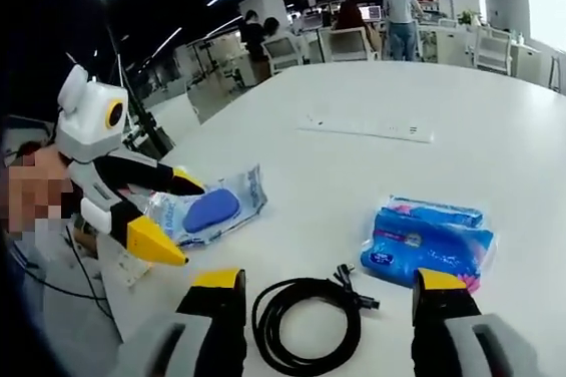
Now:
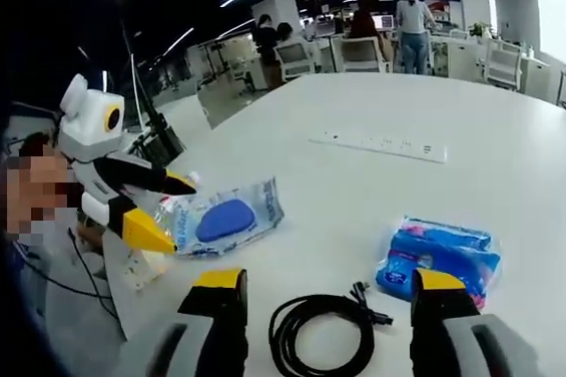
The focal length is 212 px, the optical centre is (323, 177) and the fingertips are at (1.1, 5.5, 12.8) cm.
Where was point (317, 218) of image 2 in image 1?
[300, 201]
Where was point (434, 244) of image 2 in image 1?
[420, 221]
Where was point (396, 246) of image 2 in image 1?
[380, 225]
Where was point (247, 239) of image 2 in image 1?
[232, 226]
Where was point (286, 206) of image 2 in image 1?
[269, 192]
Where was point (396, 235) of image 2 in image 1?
[379, 213]
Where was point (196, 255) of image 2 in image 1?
[183, 245]
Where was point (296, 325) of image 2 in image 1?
[279, 311]
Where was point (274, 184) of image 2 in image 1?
[258, 172]
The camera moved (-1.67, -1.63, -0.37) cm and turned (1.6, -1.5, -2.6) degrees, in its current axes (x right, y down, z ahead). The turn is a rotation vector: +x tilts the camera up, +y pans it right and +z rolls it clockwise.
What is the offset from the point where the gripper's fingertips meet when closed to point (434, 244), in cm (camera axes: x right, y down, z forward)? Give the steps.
Same point in image 1: (420, 221)
Lens distortion: too large to triangulate
Estimated depth ≈ 19.6 cm
Right of the camera ≈ 11.8 cm
Down from the camera ≈ 7.1 cm
Offset = (right, down, depth) - fingertips = (11.8, 7.1, 19.6) - (1.1, 5.5, 12.8) = (10.7, 1.6, 6.8) cm
Would the fingertips close on that exact spot? no
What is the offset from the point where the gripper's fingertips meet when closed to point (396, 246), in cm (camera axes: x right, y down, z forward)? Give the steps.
Same point in image 1: (380, 225)
Lens distortion: too large to triangulate
Estimated depth ≈ 21.1 cm
Right of the camera ≈ 7.8 cm
Down from the camera ≈ 7.4 cm
Offset = (right, down, depth) - fingertips = (7.8, 7.4, 21.1) - (1.1, 5.5, 12.8) = (6.7, 1.9, 8.3) cm
Would the fingertips close on that exact spot? no
